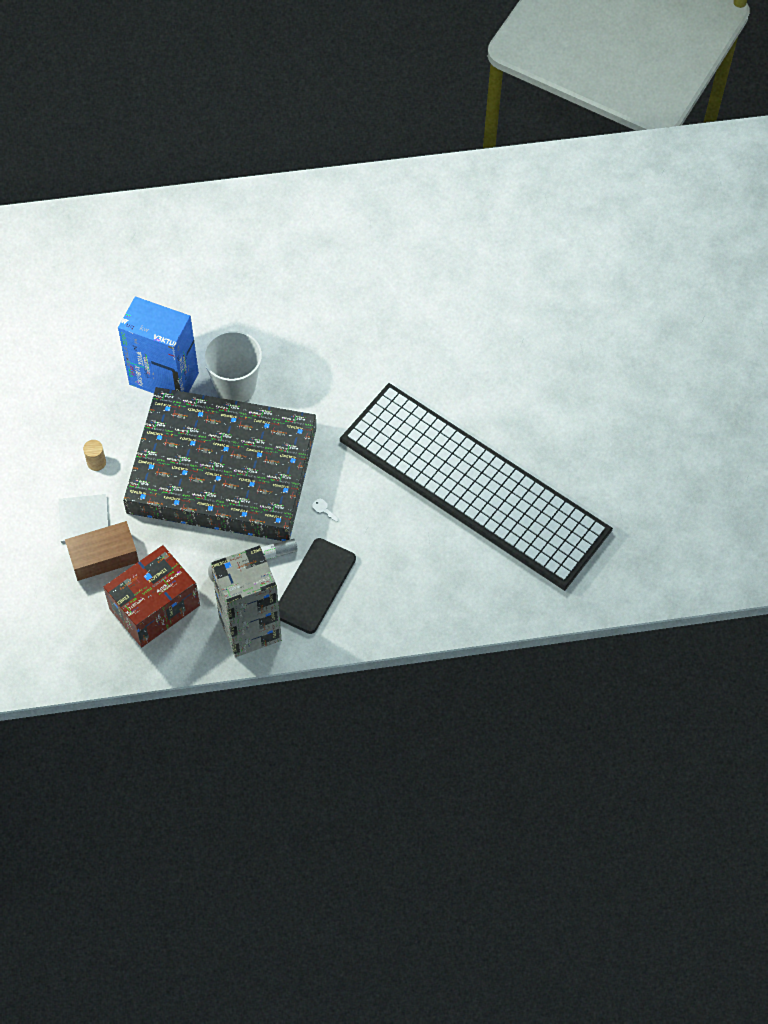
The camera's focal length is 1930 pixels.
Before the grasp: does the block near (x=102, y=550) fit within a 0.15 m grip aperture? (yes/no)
yes

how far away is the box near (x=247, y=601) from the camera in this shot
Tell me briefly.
The box near (x=247, y=601) appears at a camera distance of 2.74 m.

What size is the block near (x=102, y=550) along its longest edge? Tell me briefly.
In real life, the block near (x=102, y=550) is about 0.09 m long.

